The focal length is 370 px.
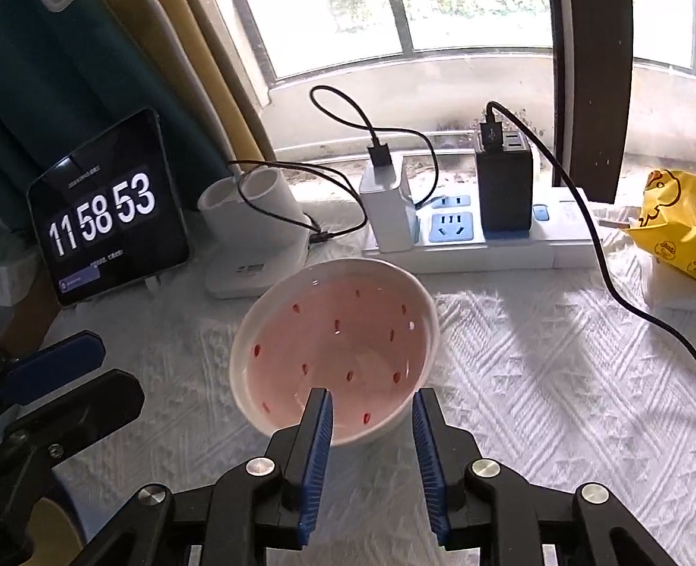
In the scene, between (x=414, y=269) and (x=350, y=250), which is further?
(x=350, y=250)

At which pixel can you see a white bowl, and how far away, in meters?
(334, 342), 0.251 meters

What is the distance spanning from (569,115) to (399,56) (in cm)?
153.1

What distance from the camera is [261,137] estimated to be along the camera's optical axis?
1.219ft

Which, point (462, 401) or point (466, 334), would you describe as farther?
point (466, 334)

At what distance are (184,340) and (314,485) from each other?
0.268 metres

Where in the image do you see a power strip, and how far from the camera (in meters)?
[495,234], 0.249 meters

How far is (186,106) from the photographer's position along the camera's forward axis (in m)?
0.302

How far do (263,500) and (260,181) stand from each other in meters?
0.289

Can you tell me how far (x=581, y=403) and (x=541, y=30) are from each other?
1.781 metres

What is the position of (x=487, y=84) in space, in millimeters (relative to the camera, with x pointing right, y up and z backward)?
(624, 926, -1417)

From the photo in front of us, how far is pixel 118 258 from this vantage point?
0.365 m

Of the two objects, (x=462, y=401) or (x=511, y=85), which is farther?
(x=511, y=85)

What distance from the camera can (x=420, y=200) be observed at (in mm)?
297

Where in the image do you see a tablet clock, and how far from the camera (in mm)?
(106, 210), 348 mm

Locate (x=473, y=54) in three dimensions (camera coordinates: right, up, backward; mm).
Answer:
(558, 1071, -1390)

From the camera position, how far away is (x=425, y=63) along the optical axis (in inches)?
58.10

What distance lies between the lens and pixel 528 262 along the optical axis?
24.5cm

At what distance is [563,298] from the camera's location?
0.739 ft

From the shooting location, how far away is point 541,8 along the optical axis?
3.703ft
